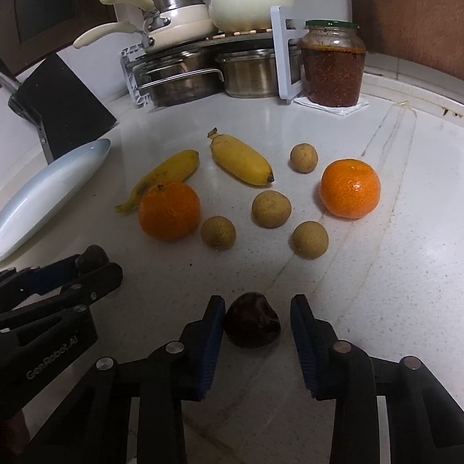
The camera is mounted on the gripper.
1. If the glossy dark fruit seen at column 250, row 324 and the jar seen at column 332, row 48 were towed in a line straight toward the camera, would the glossy dark fruit seen at column 250, row 324 be in front? Answer in JSON.
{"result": "yes"}
2. Using pixel coordinates with the origin at the top-left corner, does the glossy dark fruit seen at column 250, row 324 have a larger x value than the jar? Answer in JSON.
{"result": "no"}
3. In pixel coordinates, is x of the banana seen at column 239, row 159 minus x of the jar negative or positive? Answer in JSON.
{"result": "negative"}
